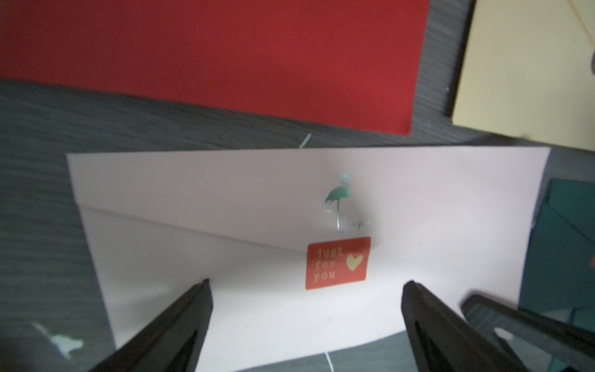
Prompt: Is the gap between the fingertips and the red envelope near (317, 61) smaller than 1.7 inches?
Response: Nope

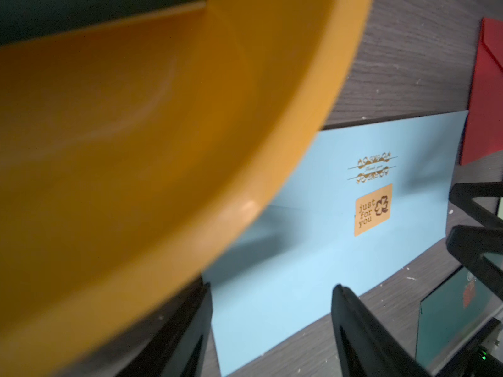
Prompt: Is the gap between the fingertips and the red envelope near (495, 105) smaller than 30 inches?
Response: Yep

